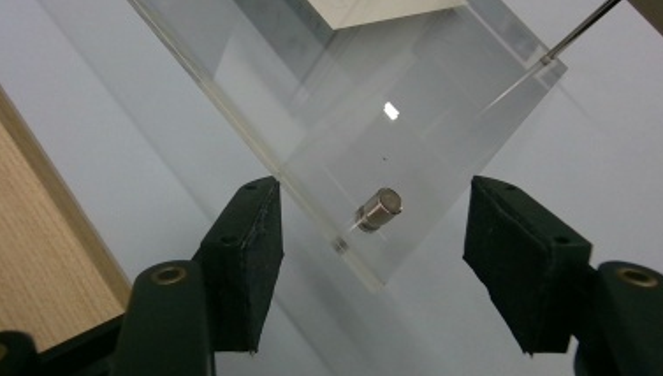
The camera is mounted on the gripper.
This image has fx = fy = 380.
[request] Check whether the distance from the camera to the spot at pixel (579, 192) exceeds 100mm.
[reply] Yes.
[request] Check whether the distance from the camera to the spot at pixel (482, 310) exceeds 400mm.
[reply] No.
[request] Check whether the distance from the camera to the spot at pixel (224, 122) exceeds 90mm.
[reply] Yes.
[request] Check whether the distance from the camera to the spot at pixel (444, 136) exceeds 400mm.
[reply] No.
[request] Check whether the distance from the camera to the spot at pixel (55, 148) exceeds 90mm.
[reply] Yes.
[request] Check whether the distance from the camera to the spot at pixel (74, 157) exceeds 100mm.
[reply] Yes.
